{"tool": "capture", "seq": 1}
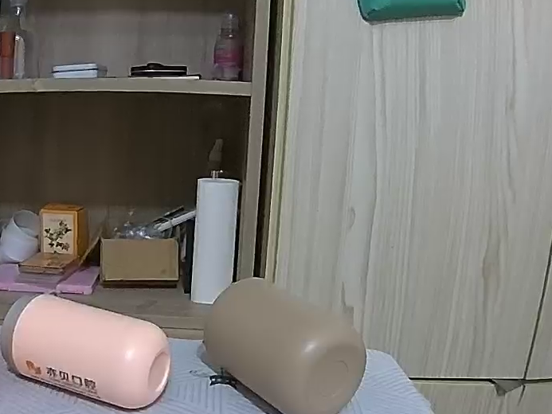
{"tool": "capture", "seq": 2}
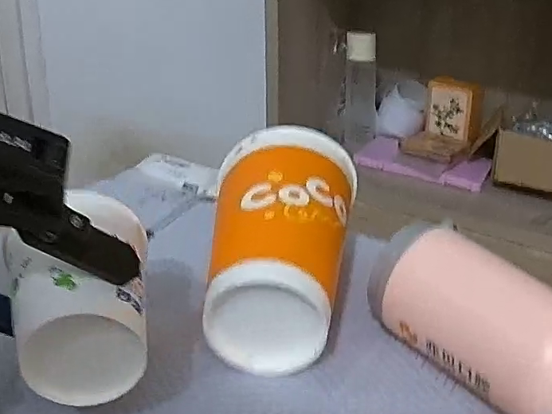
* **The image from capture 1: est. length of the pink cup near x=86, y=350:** 4.8 in
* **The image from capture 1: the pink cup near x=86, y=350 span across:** 2.4 in
